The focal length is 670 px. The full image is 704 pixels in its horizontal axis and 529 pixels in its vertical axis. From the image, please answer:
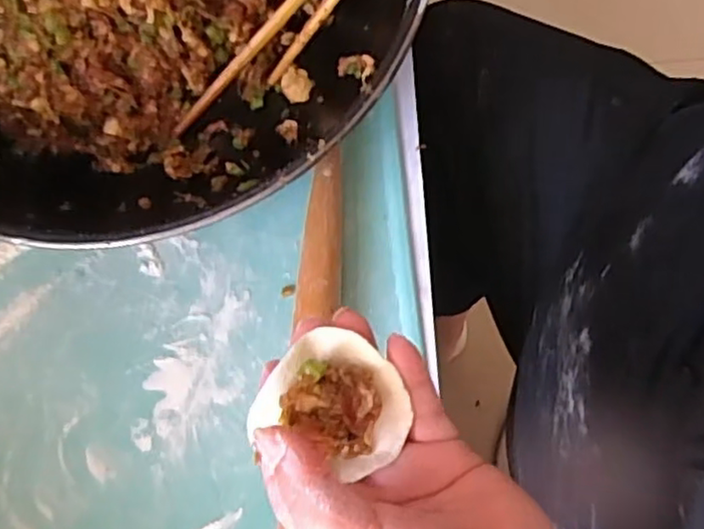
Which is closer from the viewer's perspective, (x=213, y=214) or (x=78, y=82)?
(x=213, y=214)

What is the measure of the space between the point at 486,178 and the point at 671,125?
13.9 cm

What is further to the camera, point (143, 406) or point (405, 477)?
point (143, 406)

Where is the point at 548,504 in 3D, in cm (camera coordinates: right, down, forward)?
(9.7, 11.8, 31.2)

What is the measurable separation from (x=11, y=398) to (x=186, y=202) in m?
0.148

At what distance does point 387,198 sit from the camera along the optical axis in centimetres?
40.6

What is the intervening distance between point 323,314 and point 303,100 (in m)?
0.141

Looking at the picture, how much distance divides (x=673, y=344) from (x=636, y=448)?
0.047 meters

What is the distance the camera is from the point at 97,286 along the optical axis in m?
0.415

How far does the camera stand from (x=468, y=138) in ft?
1.623

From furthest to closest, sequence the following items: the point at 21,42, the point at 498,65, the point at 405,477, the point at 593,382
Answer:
the point at 498,65
the point at 21,42
the point at 593,382
the point at 405,477

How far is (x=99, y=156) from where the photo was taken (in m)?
0.428

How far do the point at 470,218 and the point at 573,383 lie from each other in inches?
7.58

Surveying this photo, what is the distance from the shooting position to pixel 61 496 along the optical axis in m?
0.376

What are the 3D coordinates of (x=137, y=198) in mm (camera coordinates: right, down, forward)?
(-121, -36, 406)

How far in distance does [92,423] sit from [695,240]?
12.93 inches

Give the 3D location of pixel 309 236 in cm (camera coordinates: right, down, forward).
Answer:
(-2.2, -1.4, 38.0)

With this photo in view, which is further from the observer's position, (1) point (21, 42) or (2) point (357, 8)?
(2) point (357, 8)

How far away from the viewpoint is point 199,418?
1.242ft

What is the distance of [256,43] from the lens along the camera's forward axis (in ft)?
1.309

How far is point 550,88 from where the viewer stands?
1.562ft

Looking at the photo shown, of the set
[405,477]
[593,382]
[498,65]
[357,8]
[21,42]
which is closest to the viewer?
[405,477]

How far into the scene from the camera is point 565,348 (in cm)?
32.3
